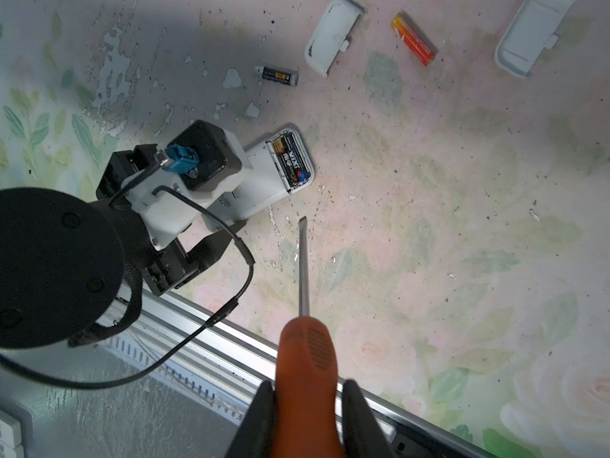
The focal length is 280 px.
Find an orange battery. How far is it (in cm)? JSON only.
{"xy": [420, 49], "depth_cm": 22.3}
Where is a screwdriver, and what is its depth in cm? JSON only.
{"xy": [307, 448], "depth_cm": 6.7}
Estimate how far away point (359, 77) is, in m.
0.248
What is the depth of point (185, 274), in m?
0.222
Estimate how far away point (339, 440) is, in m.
0.073
